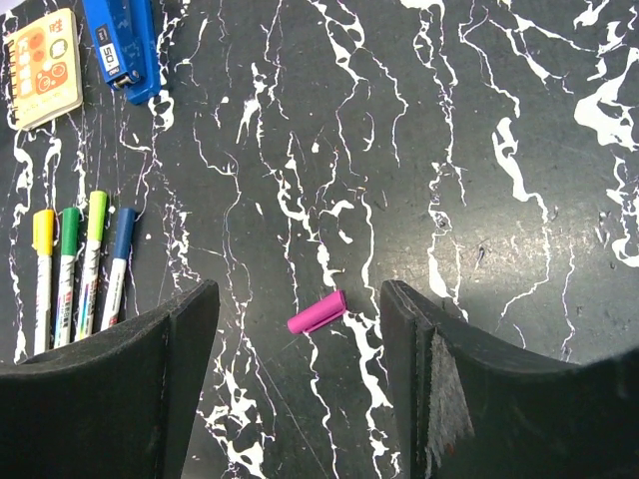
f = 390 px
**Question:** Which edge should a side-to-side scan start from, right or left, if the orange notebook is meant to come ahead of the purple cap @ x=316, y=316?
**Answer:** left

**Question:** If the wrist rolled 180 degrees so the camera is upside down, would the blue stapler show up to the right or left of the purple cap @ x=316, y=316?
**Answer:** right

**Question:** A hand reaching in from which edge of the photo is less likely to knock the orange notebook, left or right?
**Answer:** right

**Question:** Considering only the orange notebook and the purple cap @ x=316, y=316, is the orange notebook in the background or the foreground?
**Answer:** the background

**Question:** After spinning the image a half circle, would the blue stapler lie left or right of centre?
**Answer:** right

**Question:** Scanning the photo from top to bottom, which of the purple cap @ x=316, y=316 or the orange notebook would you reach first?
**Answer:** the orange notebook

